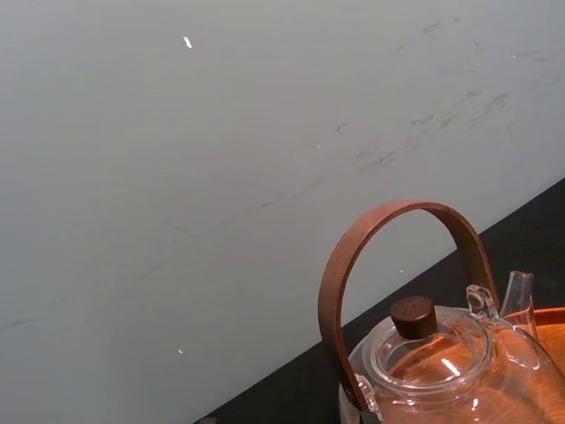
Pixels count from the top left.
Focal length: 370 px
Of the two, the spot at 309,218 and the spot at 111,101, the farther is the spot at 309,218.
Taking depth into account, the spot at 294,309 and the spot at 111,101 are 30.6cm apart.
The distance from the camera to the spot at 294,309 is 45.3cm.
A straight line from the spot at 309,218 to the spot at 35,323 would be 31.4cm long.
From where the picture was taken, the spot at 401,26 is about 42.1cm away.
